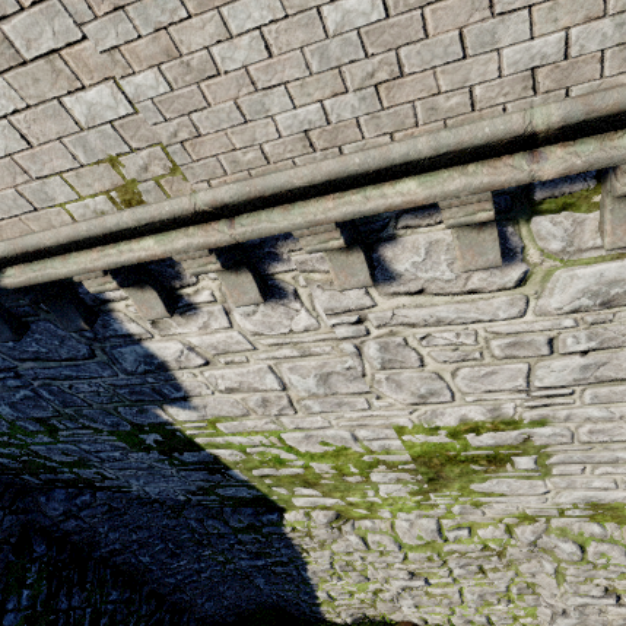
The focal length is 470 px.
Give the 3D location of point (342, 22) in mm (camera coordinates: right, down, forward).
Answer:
(135, -1266, 2030)

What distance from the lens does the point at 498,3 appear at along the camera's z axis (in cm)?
185

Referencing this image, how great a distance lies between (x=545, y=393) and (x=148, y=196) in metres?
4.32

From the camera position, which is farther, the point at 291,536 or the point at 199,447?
the point at 291,536

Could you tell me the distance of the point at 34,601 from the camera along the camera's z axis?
10.7 meters

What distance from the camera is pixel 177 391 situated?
244 inches

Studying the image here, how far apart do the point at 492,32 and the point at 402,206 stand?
3.46ft

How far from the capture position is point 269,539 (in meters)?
10.4

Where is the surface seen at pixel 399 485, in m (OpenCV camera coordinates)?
(1.46, 2.87, 7.68)

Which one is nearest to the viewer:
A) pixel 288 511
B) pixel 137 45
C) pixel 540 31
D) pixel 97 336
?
pixel 540 31

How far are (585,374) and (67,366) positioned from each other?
19.7ft

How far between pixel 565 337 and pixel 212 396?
4227 mm

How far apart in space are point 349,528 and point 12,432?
6385 mm

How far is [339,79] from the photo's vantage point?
2223mm

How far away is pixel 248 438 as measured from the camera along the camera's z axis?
7.05 metres

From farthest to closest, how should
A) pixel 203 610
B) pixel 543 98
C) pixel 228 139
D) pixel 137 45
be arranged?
pixel 203 610 → pixel 228 139 → pixel 137 45 → pixel 543 98

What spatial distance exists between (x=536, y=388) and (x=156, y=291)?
157 inches

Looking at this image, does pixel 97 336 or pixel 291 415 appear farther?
pixel 291 415

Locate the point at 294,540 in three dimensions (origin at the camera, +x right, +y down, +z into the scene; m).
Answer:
(-0.37, 4.95, 10.24)

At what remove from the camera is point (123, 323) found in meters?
5.14

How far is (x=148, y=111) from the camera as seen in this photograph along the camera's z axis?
2.55 meters

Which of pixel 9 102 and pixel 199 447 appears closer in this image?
pixel 9 102

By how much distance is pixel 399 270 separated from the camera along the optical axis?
383 centimetres
